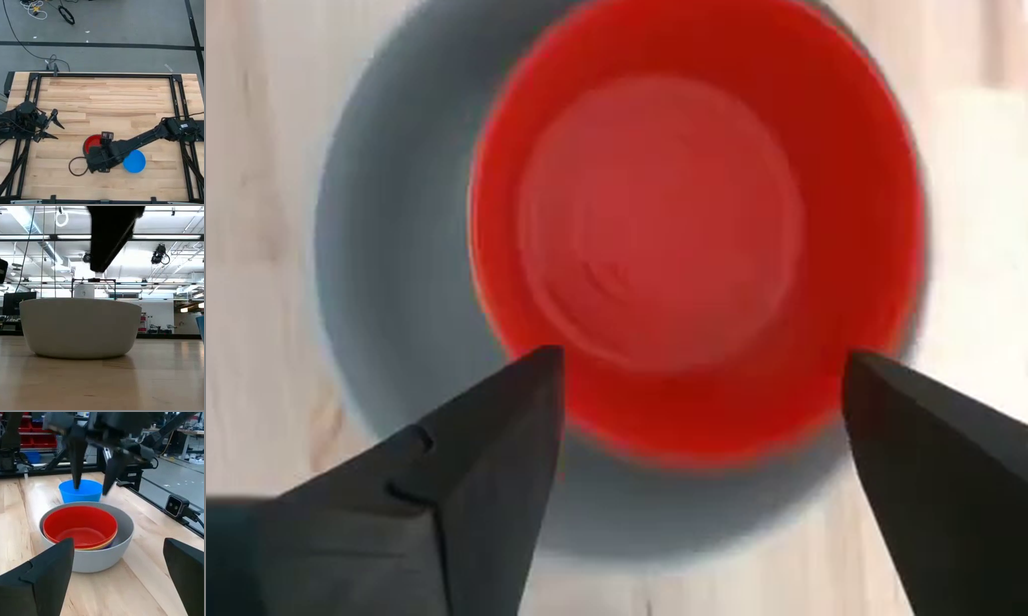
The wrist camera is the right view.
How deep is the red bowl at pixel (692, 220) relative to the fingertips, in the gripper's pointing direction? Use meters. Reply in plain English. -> Ignoring sideways offset, the red bowl at pixel (692, 220) is ahead of the fingertips along the tool axis by 0.077 meters.
